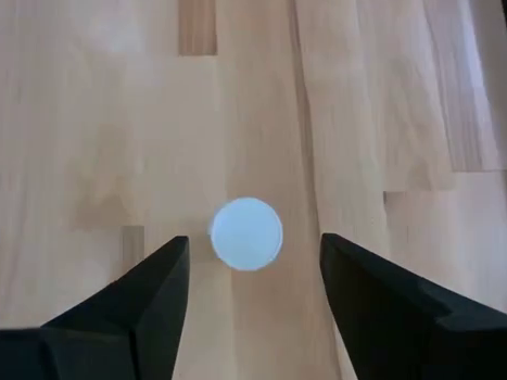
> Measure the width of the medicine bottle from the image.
~2.7 cm
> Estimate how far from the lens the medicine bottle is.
~12.9 cm
